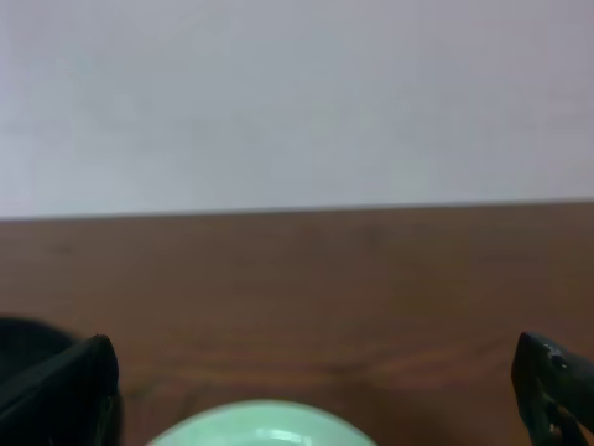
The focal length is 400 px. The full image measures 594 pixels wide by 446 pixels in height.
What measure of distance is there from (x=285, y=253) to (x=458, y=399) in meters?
0.268

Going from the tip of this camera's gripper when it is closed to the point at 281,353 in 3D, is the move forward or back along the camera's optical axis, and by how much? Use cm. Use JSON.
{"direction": "forward", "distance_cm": 26.2}

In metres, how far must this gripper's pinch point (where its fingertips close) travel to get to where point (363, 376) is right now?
0.258

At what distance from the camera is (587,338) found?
1.160ft

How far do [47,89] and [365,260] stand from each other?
1.593 feet

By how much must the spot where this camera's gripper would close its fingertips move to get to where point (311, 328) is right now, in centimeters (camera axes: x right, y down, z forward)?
(1.2, 6.7, 29.0)

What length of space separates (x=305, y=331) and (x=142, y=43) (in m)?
0.421

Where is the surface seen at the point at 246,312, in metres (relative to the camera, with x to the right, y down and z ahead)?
(-0.050, 0.091, 0.411)

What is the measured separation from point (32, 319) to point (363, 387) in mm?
339

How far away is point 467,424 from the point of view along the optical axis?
0.933 ft

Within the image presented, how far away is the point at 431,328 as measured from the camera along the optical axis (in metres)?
0.377

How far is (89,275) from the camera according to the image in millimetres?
485

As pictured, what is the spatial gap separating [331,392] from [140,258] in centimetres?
31.5

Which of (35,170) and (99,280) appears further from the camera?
(35,170)

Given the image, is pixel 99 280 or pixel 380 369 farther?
pixel 99 280

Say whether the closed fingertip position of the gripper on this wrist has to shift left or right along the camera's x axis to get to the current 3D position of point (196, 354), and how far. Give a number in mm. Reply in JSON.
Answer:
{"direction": "left", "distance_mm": 92}

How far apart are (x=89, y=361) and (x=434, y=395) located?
0.949 feet

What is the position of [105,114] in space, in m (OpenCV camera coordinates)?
(-0.266, -0.151, 0.564)

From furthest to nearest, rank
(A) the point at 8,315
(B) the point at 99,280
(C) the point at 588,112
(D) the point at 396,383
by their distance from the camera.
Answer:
1. (C) the point at 588,112
2. (B) the point at 99,280
3. (A) the point at 8,315
4. (D) the point at 396,383

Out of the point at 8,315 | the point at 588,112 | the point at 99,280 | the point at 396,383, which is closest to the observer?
the point at 396,383

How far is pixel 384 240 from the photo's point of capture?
1.745 feet

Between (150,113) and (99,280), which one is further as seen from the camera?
(150,113)

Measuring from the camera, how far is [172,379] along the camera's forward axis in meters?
0.336

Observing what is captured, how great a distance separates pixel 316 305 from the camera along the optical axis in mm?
416

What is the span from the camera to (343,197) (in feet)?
2.024

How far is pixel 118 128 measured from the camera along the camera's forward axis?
571mm

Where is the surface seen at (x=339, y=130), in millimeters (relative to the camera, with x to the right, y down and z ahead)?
(62, -132, 573)
